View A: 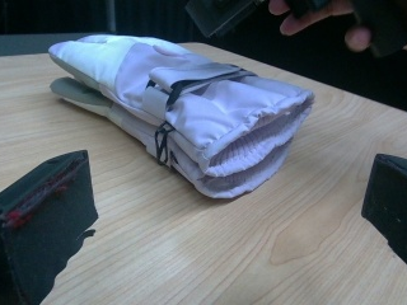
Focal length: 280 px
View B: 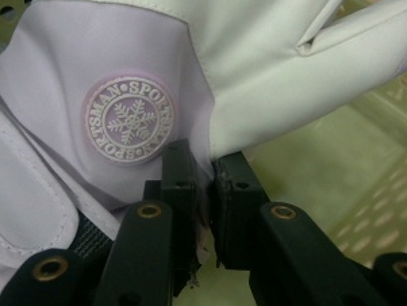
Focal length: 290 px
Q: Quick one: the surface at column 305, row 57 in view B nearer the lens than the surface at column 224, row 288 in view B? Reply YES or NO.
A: YES
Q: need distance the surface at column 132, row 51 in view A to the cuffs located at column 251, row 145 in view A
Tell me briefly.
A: About 12.4 cm apart.
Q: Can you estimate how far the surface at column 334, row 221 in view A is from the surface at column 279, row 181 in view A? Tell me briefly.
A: It comes to 5.1 cm.
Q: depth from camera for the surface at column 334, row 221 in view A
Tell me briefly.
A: Looks like 19.1 cm.
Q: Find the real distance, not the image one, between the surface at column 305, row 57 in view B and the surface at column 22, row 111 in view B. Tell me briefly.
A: It's about 8.5 cm.
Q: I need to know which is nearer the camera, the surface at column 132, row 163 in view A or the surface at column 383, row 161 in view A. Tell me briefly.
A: the surface at column 383, row 161 in view A
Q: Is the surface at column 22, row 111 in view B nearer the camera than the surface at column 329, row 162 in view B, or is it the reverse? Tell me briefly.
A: The surface at column 22, row 111 in view B, I think.
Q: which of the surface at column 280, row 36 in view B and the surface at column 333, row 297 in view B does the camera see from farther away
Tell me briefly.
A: The surface at column 280, row 36 in view B sits farther back.
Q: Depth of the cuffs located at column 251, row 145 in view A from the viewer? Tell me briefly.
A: It's roughly 19.6 cm from the lens.
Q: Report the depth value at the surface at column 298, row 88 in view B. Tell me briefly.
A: Roughly 9.3 cm.
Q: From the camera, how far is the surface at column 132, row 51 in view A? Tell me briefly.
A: I'd estimate 22.5 cm.
